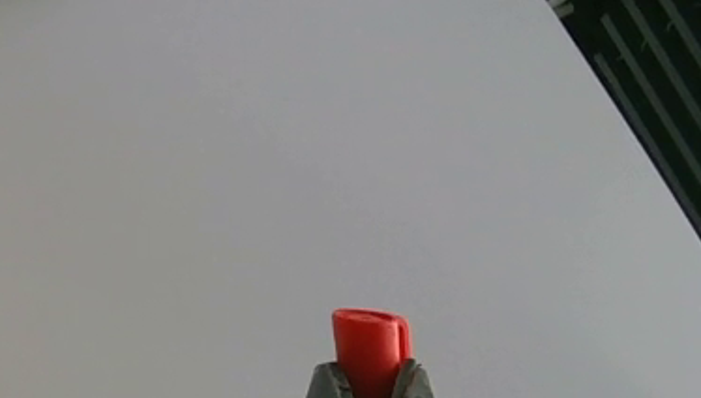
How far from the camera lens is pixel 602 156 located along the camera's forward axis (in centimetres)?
93.1

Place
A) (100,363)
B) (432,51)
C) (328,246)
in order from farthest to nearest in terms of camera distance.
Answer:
(432,51) > (328,246) > (100,363)

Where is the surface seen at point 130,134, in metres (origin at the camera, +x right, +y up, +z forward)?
(-0.231, 0.066, 0.869)

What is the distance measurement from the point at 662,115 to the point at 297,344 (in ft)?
7.882

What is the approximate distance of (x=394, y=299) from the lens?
2.815 feet

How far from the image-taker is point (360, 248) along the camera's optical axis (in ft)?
2.846

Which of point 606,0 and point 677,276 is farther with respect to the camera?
point 606,0

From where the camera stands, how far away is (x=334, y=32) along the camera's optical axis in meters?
0.928

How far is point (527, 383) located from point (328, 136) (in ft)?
1.128

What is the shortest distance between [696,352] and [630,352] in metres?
0.080

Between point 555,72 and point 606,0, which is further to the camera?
point 606,0

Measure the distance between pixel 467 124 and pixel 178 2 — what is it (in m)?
0.344

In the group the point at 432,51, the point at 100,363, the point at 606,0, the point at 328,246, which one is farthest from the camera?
the point at 606,0

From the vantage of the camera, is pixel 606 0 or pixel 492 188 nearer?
pixel 492 188

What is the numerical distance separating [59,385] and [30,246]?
14.3 centimetres

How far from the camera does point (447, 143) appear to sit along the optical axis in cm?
91.0

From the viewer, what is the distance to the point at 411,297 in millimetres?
861

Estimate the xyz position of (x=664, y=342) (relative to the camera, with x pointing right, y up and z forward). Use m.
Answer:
(0.352, -0.160, 0.885)

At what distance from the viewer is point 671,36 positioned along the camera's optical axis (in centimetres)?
272.2

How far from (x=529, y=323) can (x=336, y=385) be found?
77.9 cm

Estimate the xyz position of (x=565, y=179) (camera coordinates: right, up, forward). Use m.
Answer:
(0.244, 0.021, 0.917)

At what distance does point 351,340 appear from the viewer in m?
0.138

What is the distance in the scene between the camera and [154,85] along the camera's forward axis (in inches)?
34.86
